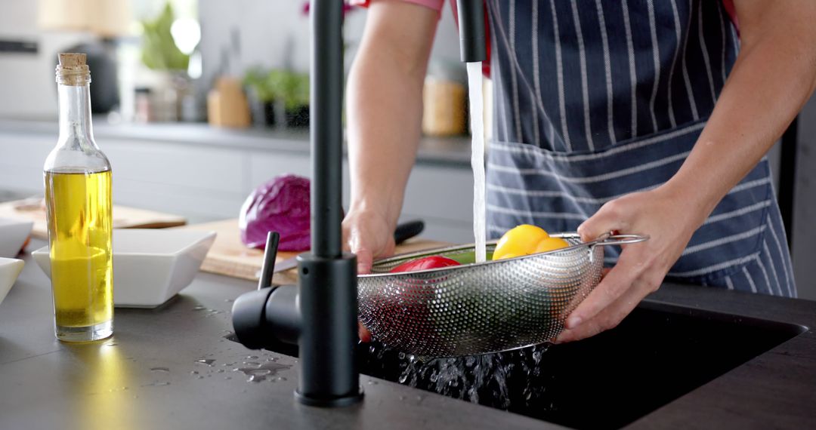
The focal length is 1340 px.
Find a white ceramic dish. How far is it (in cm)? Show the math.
Position in the image: (150, 263)
Edge pixels: (47, 274), (205, 255)
Span in the image = √((205 - 47)² + (274 - 255)²) = 159 px
True span ≈ 15.9 cm
Depth = focal length × true span / span in the image = 1340 × 15.9 / 159 = 134.0 cm
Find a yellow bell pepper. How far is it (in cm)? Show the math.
Position in the image: (526, 242)
Edge pixels: (496, 246), (564, 241)
Span in the image = √((564 - 496)² + (246 - 241)²) = 68 px
True span ≈ 6.4 cm
Depth = focal length × true span / span in the image = 1340 × 6.4 / 68 = 126.1 cm
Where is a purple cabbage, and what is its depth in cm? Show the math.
Position in the image: (277, 213)
Edge pixels: (250, 247), (307, 178)
Span in the image = √((307 - 250)² + (247 - 178)²) = 89 px
True span ≈ 11.8 cm
Depth = focal length × true span / span in the image = 1340 × 11.8 / 89 = 177.7 cm
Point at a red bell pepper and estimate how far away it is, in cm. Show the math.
Position in the image: (425, 264)
Edge pixels: (391, 269), (458, 262)
Span in the image = √((458 - 391)² + (269 - 262)²) = 67 px
True span ≈ 6.2 cm
Depth = focal length × true span / span in the image = 1340 × 6.2 / 67 = 124.0 cm
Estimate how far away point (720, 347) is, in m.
1.329
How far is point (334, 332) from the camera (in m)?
1.010
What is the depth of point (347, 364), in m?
1.026
